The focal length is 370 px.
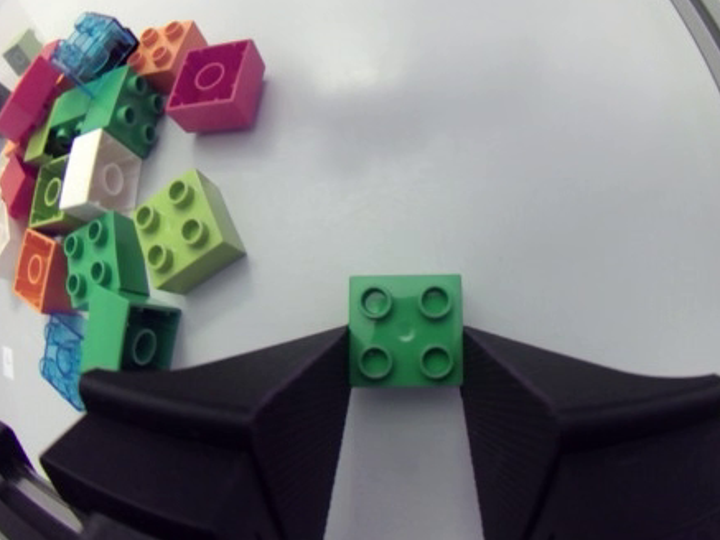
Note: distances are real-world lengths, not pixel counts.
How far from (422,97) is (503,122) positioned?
3.3cm

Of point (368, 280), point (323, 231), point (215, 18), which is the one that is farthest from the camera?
point (215, 18)

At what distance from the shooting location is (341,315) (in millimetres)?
123

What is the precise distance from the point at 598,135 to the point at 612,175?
0.018 meters

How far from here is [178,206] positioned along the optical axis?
11.5 cm

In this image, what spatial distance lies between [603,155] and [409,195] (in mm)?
82

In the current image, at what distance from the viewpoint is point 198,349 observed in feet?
0.419

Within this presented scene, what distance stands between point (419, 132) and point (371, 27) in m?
0.062

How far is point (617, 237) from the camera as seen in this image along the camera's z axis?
11.5cm

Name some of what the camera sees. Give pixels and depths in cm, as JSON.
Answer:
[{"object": "lime brick", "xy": [188, 229], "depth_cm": 11.5}, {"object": "green duplo brick", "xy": [406, 330], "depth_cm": 10.3}]

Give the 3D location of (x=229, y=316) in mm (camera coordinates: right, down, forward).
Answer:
(-47, 17, 128)

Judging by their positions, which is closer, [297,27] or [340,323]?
[340,323]

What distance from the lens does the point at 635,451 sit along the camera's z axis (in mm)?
32

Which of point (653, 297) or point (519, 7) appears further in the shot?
point (519, 7)

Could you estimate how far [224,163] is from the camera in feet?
0.455

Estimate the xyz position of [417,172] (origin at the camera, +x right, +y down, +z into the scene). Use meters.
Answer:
(0.020, -0.035, 0.128)

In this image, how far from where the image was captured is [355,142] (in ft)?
0.437

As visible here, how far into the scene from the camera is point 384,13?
14.3 cm
